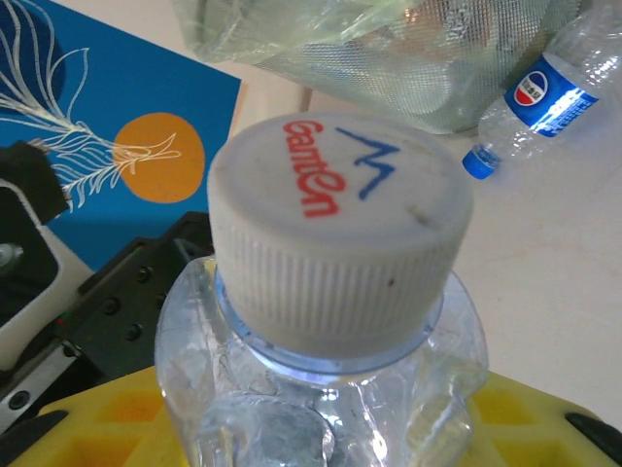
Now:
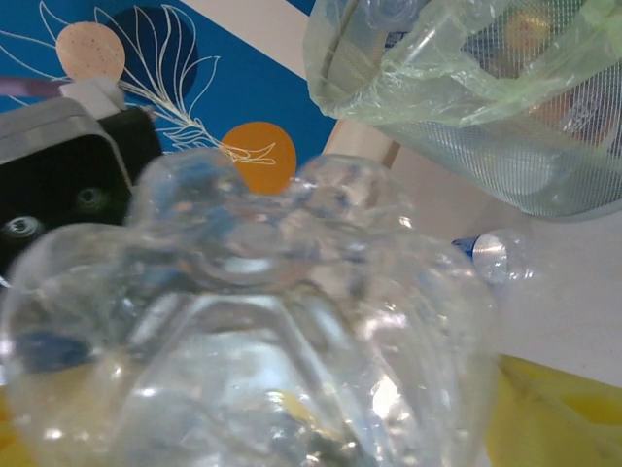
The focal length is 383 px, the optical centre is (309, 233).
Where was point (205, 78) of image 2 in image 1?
[77, 74]
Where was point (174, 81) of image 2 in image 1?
[40, 84]
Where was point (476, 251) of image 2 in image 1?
hidden
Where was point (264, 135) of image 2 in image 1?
[162, 127]
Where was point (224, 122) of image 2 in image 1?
[113, 120]
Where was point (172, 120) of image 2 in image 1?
[50, 128]
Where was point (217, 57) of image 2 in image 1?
[85, 49]
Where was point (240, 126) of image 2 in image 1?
[133, 121]
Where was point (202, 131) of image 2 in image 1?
[89, 135]
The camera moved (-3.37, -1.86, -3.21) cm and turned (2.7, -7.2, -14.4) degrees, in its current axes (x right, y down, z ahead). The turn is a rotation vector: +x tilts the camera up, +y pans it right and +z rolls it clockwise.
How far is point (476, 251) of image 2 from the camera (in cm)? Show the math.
Same point in image 1: hidden, so can't triangulate
Estimated depth ≈ 42.4 cm
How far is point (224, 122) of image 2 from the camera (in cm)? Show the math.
Same point in image 1: (113, 120)
Lens distortion: small
Corrected for the turn = (113, 120) rotated by (-2.7, 7.2, 14.4) degrees = (201, 108)
Parallax in x = 201 − 224 = -23 px
Pixels from centre = 201 − 309 = -108 px
Depth = (focal length × move right − pixels from centre × move ahead) / parallax = (383 × (-3.37) − (-108) × (-3.21)) / (-23) = (-1290.71 − 346.68) / (-23) = -1637.39 / (-23) = 71.2 cm
